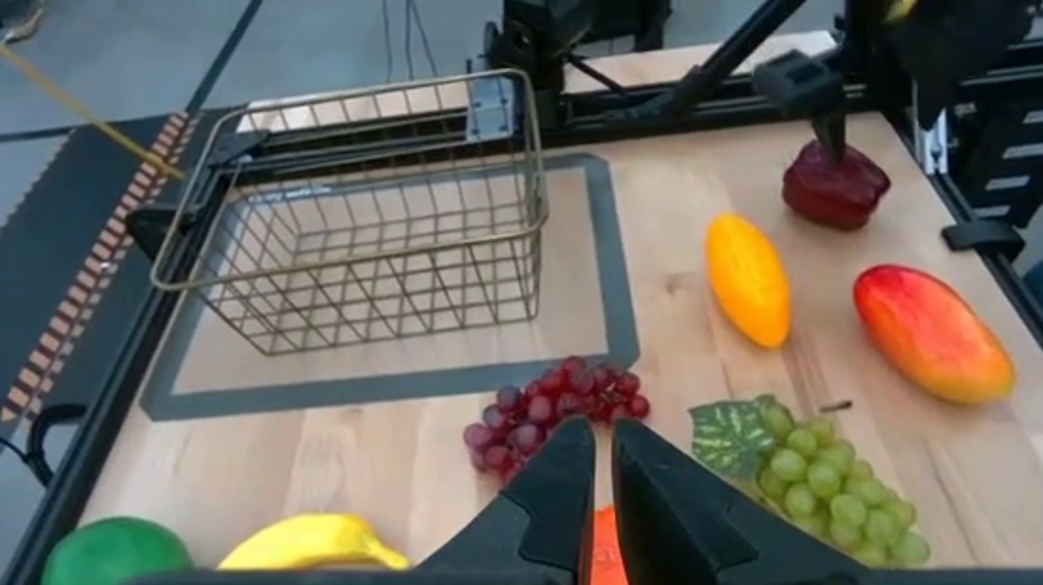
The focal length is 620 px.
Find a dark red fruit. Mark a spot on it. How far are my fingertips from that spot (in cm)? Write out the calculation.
Where the fingertips would meet: at (600, 454), depth: about 11.0 cm
Dark red fruit: at (835, 184), depth: about 51.6 cm
Ahead = object depth - fingertip depth = 51.6 - 11.0 = 40.6 cm
Right of the fingertips: about 23.7 cm
Down from the fingertips: about -15.6 cm
Straight-line distance = sqrt(ahead^2 + right^2 + down^2) = sqrt(40.6^2 + 23.7^2 + (-15.6)^2) = 49.5 cm
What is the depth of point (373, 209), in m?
0.632
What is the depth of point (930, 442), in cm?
41.1
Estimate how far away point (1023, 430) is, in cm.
40.8
